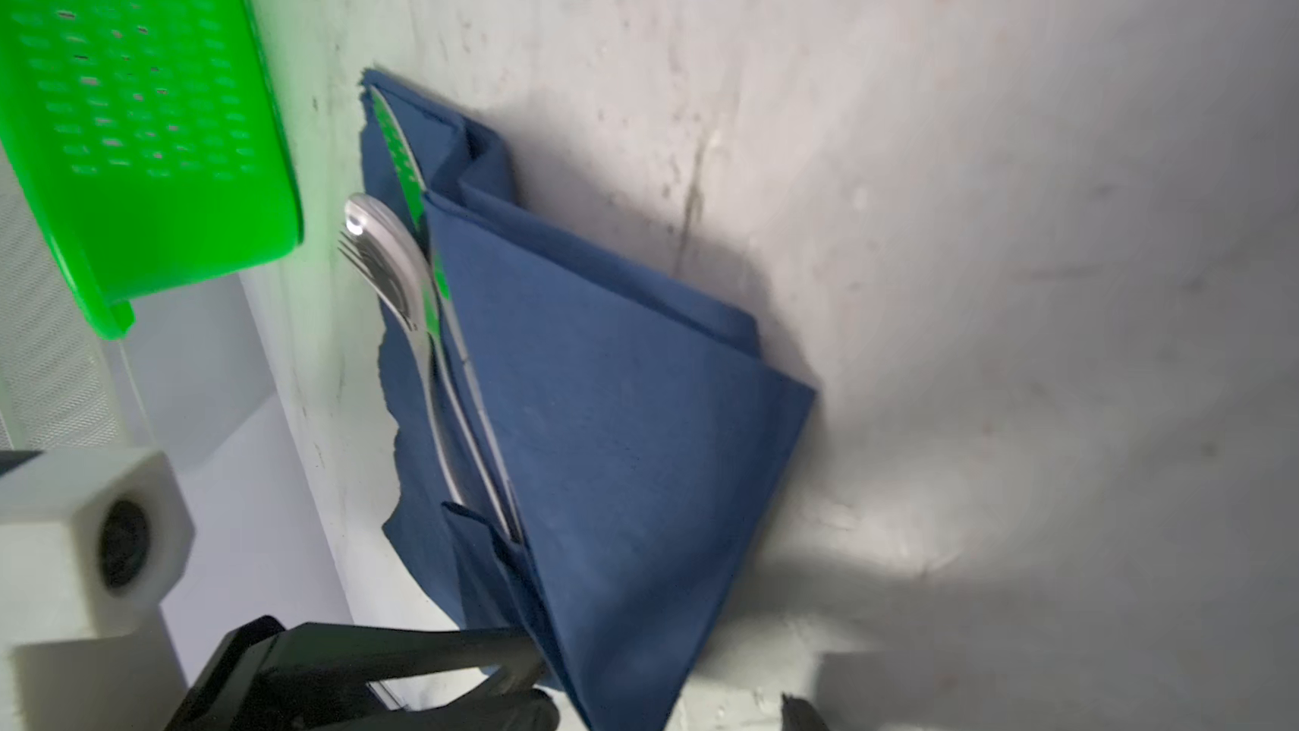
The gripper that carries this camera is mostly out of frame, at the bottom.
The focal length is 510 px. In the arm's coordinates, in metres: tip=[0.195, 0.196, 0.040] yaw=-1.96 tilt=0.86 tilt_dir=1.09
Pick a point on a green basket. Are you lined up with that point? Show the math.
Green basket: pixel (123, 83)
Where the gripper would land if lowered straight down: (738, 656)
Error right in the image ≈ -0.299 m
Error up in the image ≈ 0.128 m
Image right, in the arm's axes = (cos(yaw), sin(yaw)) = (cos(-1.96), sin(-1.96)) = (-0.379, -0.925)
Image up, in the arm's axes = (-sin(yaw), cos(yaw)) = (0.925, -0.379)
Move = error right · image right + error up · image up = -0.299 · (-0.379, -0.925) + 0.128 · (0.925, -0.379) = (0.232, 0.228) m
New position = tip + move = (0.195, 0.196) + (0.232, 0.228) = (0.427, 0.424) m
Length of the move = √(0.232² + 0.228²) = 0.325 m
Lined up (within 0.02 m)? 0.325 ≥ 0.02, so no
